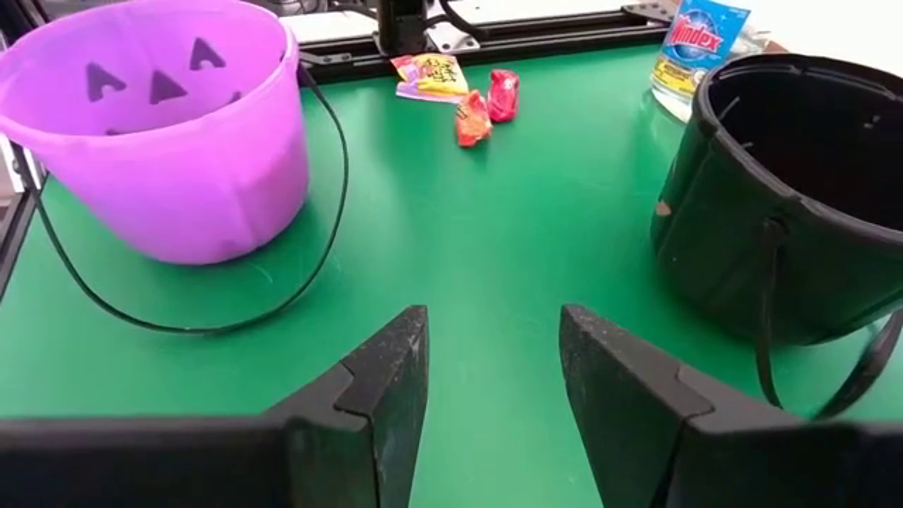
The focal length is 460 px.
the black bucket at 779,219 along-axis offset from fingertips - 12.6cm
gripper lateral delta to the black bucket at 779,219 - 15.7cm to the right
